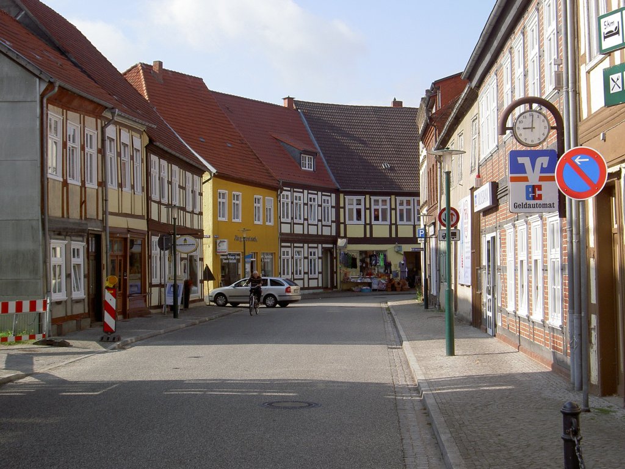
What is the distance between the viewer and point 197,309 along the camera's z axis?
3284 centimetres

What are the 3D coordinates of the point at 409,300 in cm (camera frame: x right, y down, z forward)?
(495, 334, 4141)

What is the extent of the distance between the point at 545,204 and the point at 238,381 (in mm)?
4991

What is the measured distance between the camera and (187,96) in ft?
148

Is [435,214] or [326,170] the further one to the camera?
[326,170]

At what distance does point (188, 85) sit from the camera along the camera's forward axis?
153ft

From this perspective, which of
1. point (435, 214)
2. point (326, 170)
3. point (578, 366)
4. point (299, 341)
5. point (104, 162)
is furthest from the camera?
point (326, 170)

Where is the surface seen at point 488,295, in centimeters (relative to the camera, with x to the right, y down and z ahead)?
(417, 145, 1925)

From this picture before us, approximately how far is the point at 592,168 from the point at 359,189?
48088 mm

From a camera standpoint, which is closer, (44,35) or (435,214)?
(44,35)

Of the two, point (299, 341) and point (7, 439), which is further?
point (299, 341)

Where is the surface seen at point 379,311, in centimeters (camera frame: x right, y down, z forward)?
(269, 305, 3241)

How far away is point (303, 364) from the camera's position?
14133mm

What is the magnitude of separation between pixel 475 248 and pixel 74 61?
1390 cm

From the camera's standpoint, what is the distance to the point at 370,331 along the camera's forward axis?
22.0 m

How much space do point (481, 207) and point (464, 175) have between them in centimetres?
522

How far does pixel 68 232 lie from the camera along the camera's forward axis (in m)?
20.2

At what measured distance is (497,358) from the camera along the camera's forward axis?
561 inches

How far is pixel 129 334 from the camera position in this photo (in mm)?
19875

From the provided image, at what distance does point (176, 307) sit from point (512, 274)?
44.5ft

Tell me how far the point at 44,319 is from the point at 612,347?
12.8 meters

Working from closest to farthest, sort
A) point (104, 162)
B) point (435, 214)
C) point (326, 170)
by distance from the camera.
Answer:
1. point (104, 162)
2. point (435, 214)
3. point (326, 170)

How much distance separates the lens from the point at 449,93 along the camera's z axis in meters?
34.7
